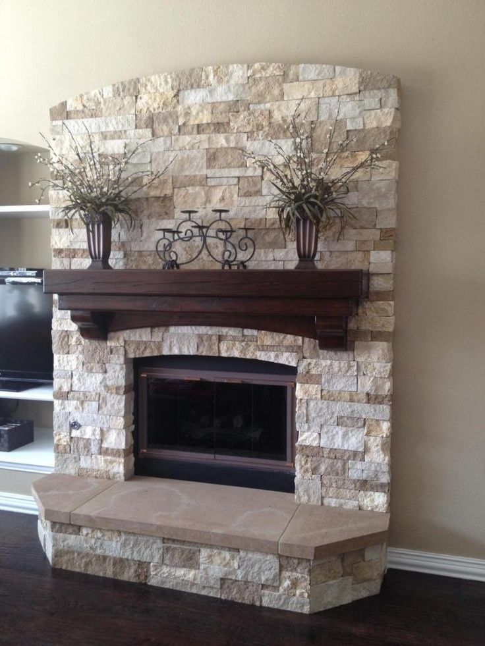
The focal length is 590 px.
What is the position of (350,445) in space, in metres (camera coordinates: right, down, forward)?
(0.47, 0.54, 2.58)

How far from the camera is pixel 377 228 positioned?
2506 millimetres

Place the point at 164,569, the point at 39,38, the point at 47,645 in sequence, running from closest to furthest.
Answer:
the point at 47,645, the point at 164,569, the point at 39,38

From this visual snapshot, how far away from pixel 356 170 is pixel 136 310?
113 centimetres

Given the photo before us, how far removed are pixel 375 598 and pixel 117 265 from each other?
1.87m

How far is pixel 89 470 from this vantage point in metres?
2.95

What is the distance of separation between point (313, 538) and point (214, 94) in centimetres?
195

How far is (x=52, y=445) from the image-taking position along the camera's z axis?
330 cm

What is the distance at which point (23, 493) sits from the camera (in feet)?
10.5

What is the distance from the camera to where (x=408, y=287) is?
2584mm

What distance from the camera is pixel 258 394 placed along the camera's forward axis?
2820 millimetres

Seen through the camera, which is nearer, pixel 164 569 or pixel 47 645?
pixel 47 645

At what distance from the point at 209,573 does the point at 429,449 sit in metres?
1.09

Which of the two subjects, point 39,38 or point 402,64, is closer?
point 402,64

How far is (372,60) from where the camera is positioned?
8.29ft

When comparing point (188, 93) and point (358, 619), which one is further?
point (188, 93)

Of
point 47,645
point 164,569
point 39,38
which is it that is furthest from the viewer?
point 39,38

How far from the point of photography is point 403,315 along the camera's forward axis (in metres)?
2.60

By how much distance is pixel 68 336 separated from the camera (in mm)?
2959

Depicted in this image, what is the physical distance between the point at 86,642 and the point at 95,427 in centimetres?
104

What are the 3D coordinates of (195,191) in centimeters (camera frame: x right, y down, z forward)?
(-22, -61, 273)

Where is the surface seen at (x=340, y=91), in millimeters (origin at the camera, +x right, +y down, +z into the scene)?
(416, -983, 2512)

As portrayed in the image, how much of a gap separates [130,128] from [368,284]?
1333mm
